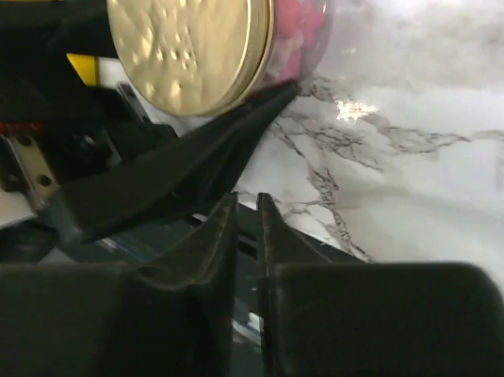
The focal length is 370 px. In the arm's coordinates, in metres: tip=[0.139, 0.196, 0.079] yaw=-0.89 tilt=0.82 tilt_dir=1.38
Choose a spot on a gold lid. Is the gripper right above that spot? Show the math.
Gold lid: pixel (190, 3)
Going straight down, the gripper lands at: (322, 160)
Gap right in the picture: about -0.022 m
Gap up in the picture: about 0.076 m
Picture right, in the arm's axes = (cos(yaw), sin(yaw)) = (cos(-0.89), sin(-0.89)) = (0.629, -0.777)
Picture up, in the arm's axes = (-sin(yaw), cos(yaw)) = (0.777, 0.629)
Move = gap right * picture right + gap up * picture up = -0.022 * (0.629, -0.777) + 0.076 * (0.777, 0.629) = (0.045, 0.065) m
New position = tip + move = (0.139, 0.196) + (0.045, 0.065) = (0.184, 0.261) m
Length of the move = sqrt(0.045^2 + 0.065^2) = 0.079 m
Lined up (within 0.02 m)? 0.079 >= 0.02, so no
